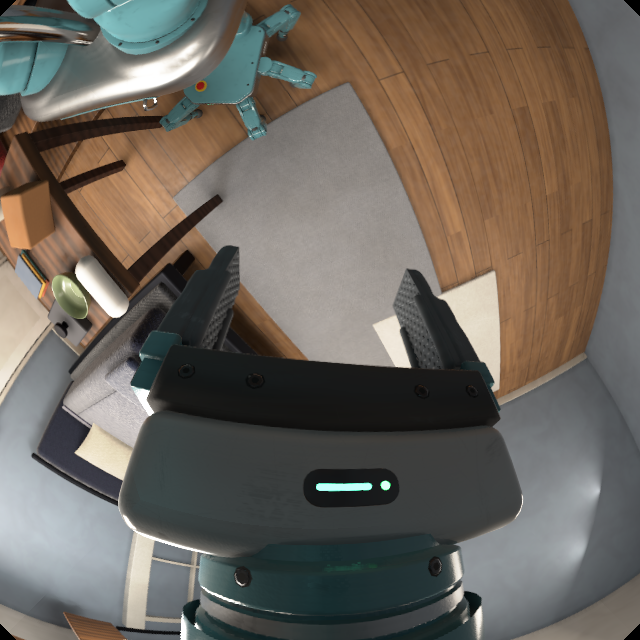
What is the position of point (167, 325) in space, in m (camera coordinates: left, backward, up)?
(0.053, -0.083, -0.002)

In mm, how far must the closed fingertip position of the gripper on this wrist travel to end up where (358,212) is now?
1203

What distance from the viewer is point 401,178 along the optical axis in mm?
1131

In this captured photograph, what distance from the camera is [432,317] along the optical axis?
11.2 cm

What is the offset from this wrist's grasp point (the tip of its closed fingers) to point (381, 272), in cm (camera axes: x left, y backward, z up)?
(-34.4, -129.6, 24.1)

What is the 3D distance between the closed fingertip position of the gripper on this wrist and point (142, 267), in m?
0.671

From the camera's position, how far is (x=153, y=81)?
21.4 cm

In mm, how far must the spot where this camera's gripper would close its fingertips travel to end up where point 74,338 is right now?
888

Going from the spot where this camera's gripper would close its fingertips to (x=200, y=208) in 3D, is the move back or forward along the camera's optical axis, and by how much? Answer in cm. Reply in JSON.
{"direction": "forward", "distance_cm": 81.0}

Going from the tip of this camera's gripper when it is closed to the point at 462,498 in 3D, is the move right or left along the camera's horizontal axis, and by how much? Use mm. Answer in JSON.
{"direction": "right", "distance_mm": 30}

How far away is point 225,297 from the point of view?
0.123 metres

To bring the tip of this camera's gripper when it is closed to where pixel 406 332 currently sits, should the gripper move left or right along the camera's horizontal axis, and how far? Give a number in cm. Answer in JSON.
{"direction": "right", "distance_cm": 4.5}

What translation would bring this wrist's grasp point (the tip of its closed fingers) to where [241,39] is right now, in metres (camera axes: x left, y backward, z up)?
(0.278, -0.377, 0.964)

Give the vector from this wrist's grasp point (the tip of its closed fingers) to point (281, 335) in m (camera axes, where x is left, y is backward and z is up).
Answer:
(0.262, -1.634, -0.130)

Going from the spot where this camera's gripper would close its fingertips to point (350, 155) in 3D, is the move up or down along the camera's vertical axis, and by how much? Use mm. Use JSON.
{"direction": "up", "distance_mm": 723}

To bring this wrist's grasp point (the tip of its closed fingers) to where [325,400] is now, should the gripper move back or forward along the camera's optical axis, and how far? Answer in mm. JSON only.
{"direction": "back", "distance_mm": 91}

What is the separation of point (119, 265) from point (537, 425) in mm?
3443

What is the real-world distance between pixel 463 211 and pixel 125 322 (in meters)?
1.959

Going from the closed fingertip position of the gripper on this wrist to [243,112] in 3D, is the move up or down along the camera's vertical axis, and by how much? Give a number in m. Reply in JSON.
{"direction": "up", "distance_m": 0.746}

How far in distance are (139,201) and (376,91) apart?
1337 mm
